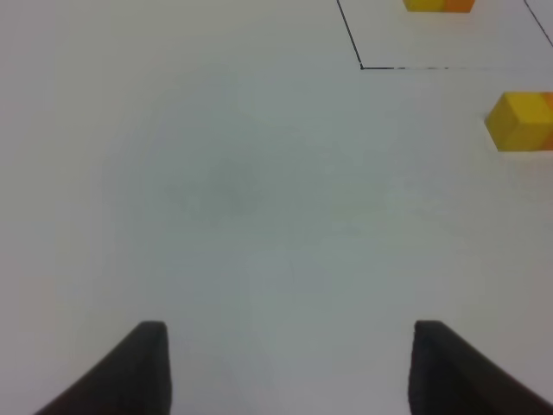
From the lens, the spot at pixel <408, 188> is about 18 in away.
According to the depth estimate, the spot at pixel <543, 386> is 14 in from the camera.
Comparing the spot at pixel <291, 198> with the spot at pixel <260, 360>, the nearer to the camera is the spot at pixel <260, 360>.
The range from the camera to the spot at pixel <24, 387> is 13 in.
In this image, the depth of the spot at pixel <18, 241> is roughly 15 in.
